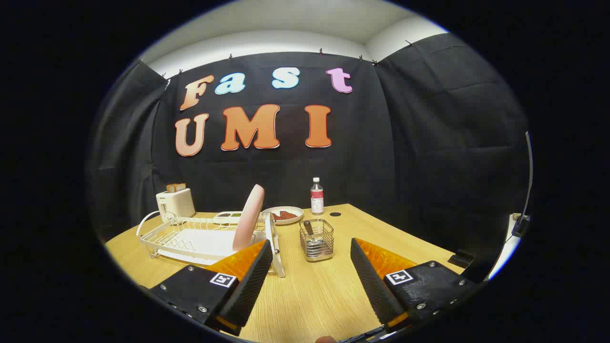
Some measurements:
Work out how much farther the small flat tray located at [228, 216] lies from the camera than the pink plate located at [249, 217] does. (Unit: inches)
14.1
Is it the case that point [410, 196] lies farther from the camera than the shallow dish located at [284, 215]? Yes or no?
Yes.
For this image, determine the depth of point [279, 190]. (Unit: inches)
33.6
